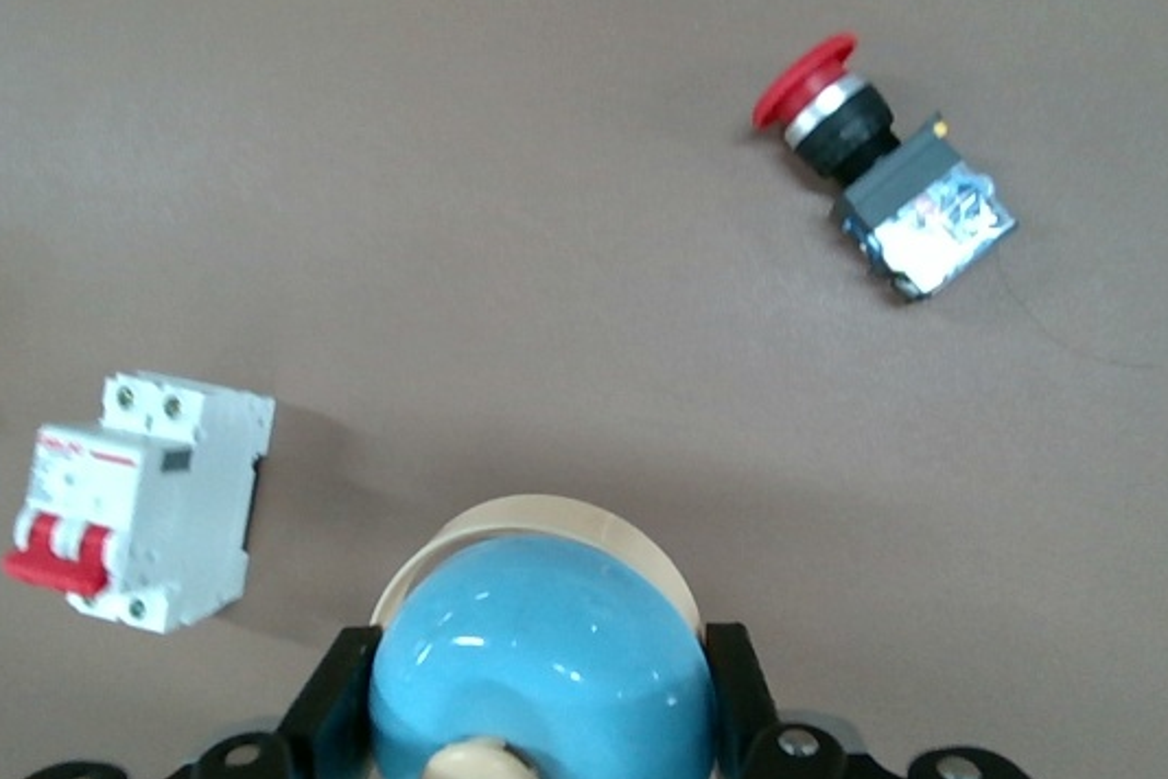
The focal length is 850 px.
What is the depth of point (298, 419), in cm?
30.2
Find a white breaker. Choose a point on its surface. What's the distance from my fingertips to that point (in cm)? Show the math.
Where the fingertips would meet: at (541, 661), depth ≈ 16.4 cm
White breaker: at (138, 504), depth ≈ 24.3 cm
Forward = object depth - fingertip depth = 24.3 - 16.4 = 7.9 cm
Right of the fingertips ≈ -12.2 cm
Down from the fingertips ≈ -1.6 cm
Total distance = √(forward² + right² + down²) = √(7.9² + (-12.2)² + (-1.6)²) = 14.6 cm
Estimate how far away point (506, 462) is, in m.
0.29
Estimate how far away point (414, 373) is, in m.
0.29
